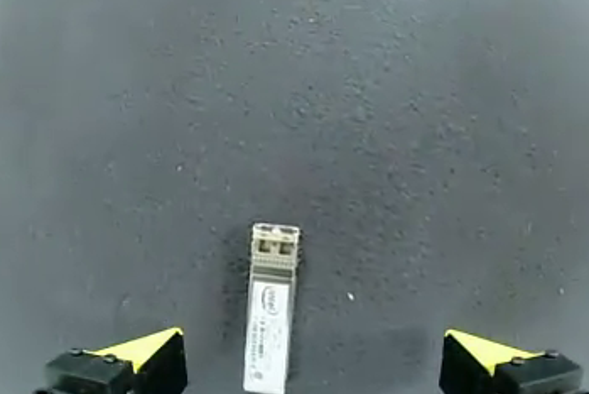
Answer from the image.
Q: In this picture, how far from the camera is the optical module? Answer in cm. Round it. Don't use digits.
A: ten centimetres
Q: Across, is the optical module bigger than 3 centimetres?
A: no
